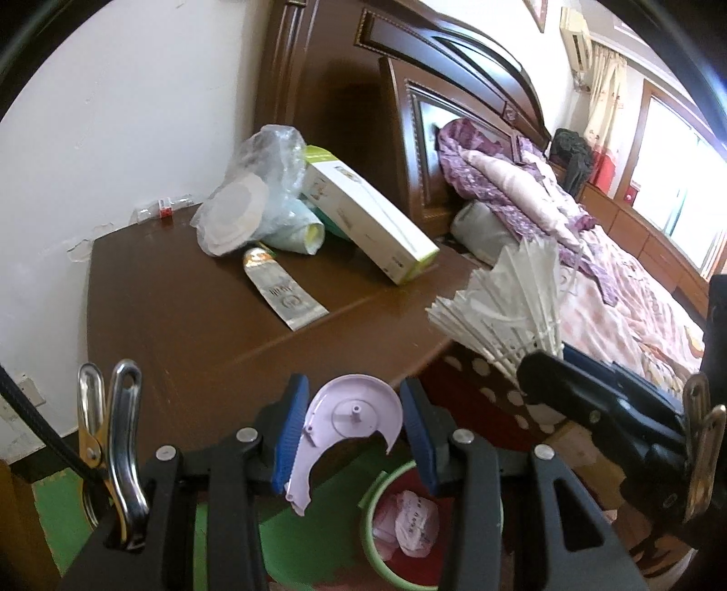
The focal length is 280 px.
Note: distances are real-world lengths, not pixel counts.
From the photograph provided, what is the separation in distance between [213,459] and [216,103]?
0.456m

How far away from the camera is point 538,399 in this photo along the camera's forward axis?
90 mm

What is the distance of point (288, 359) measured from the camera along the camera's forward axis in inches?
7.81

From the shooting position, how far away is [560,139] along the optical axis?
60.66 inches

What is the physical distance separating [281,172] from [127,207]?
0.270m

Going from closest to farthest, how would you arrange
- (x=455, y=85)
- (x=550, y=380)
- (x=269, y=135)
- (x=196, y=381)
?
(x=550, y=380), (x=196, y=381), (x=269, y=135), (x=455, y=85)

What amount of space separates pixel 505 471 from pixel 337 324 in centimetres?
18.3

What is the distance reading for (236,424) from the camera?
15.2cm

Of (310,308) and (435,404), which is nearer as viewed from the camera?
(310,308)

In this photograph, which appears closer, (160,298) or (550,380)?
(550,380)

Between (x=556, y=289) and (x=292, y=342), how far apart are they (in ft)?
0.588

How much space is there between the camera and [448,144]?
45.4cm

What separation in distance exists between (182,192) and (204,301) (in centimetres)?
25.7

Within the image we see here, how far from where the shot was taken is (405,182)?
0.414 meters

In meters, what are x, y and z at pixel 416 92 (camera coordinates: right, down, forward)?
(0.117, -0.392, 0.380)

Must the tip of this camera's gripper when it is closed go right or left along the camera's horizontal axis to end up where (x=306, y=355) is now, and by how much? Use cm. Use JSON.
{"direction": "left", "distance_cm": 3.3}

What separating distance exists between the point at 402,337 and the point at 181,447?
19.0cm

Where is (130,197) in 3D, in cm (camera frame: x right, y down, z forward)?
(-33.0, -16.7, 29.3)

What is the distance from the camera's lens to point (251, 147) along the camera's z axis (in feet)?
0.893

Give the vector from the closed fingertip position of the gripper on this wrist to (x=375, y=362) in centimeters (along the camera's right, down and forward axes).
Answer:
(1.8, 0.6, 8.0)

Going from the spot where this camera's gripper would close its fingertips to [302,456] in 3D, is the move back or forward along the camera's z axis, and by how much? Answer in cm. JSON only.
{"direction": "back", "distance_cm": 2.2}

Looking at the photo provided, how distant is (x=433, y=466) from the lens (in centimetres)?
6.8

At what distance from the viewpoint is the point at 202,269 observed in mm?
258

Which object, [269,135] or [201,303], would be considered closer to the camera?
[201,303]

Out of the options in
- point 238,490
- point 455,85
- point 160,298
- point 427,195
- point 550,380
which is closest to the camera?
point 238,490

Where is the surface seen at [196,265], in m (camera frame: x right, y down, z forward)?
(-0.165, -0.047, 0.262)

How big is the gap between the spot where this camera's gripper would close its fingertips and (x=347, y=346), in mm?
87
